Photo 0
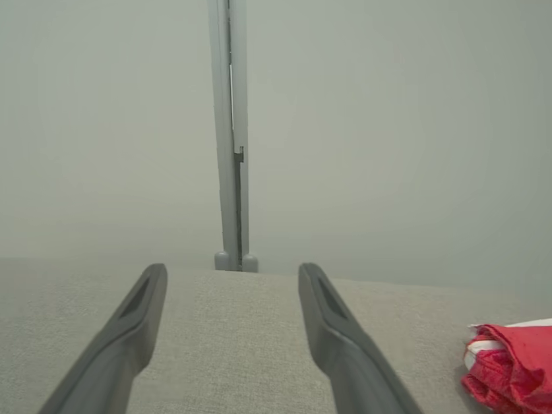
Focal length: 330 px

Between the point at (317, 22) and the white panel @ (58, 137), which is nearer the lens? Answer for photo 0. the point at (317, 22)
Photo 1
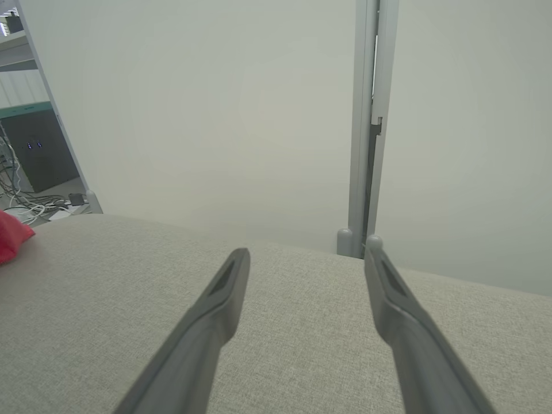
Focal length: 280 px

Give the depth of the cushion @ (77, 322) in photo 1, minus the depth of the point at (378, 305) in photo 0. -131 millimetres
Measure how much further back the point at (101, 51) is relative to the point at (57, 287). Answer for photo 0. around 262 millimetres
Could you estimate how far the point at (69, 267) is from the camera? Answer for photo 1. around 392 millimetres
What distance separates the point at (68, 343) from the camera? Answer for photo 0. around 308 millimetres
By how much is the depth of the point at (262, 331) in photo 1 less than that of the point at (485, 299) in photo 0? 201 millimetres
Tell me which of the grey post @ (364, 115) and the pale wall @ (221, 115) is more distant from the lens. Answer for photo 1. the pale wall
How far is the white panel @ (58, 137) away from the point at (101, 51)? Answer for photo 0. around 235 millimetres
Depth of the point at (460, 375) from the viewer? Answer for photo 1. around 55 millimetres
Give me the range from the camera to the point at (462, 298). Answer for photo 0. around 454 millimetres
